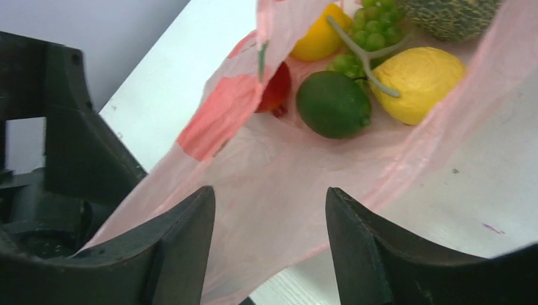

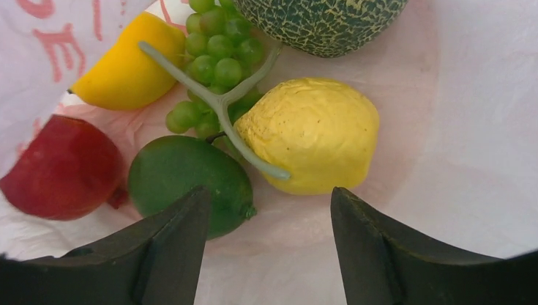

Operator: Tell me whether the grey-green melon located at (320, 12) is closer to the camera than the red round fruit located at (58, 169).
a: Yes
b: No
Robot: a: Yes
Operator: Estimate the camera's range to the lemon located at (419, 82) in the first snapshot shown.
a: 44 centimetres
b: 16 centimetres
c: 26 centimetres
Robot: c: 26 centimetres
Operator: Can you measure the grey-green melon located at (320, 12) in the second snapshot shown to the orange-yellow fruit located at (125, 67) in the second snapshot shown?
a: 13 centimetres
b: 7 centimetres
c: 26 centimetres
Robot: a: 13 centimetres
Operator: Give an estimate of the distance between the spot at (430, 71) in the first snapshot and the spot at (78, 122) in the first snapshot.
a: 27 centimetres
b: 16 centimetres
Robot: a: 27 centimetres
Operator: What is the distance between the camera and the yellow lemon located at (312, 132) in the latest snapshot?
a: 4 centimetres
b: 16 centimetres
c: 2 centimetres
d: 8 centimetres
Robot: b: 16 centimetres
